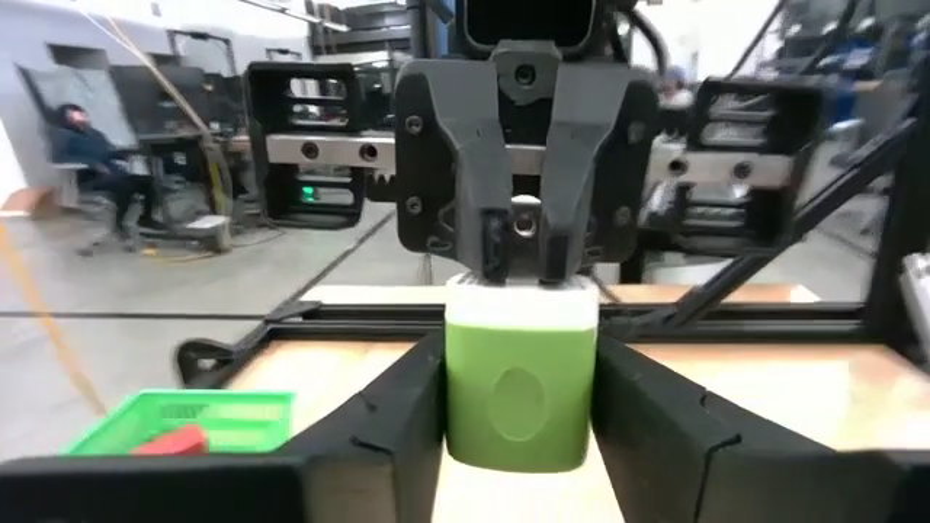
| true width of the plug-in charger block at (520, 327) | 27mm |
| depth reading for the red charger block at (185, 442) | 343mm |
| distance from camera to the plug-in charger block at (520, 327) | 85mm |
